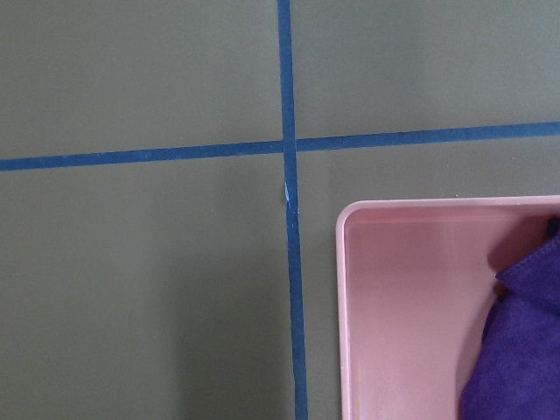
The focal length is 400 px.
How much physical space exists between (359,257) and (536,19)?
22.8cm

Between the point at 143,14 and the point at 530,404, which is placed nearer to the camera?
the point at 530,404

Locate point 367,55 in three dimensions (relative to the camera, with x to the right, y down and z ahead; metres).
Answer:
(0.069, -0.122, 0.322)

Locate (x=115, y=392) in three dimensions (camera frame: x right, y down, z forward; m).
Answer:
(-0.136, 0.151, 0.332)

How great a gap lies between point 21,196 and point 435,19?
0.372 m

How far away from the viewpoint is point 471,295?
30.4 centimetres

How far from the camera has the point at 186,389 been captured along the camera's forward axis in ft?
1.069

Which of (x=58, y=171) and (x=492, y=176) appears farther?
(x=58, y=171)

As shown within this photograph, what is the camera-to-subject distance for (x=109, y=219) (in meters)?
0.338

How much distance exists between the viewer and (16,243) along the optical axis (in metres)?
0.346

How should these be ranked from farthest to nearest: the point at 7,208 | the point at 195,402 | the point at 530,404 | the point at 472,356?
1. the point at 7,208
2. the point at 195,402
3. the point at 472,356
4. the point at 530,404

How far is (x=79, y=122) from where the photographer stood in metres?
0.344

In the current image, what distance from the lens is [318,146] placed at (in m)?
0.323

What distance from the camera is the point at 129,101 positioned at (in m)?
0.340

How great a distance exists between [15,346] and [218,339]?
17.7 cm

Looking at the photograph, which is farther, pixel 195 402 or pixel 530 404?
pixel 195 402

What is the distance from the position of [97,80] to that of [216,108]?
10.7 cm

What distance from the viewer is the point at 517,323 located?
10.99 inches

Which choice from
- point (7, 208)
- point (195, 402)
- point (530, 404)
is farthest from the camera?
point (7, 208)

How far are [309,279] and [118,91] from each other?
224 millimetres

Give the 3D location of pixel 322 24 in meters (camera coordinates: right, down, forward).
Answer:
(0.033, -0.149, 0.326)

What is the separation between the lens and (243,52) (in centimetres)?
33.2

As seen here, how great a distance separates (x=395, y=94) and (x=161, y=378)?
294 millimetres
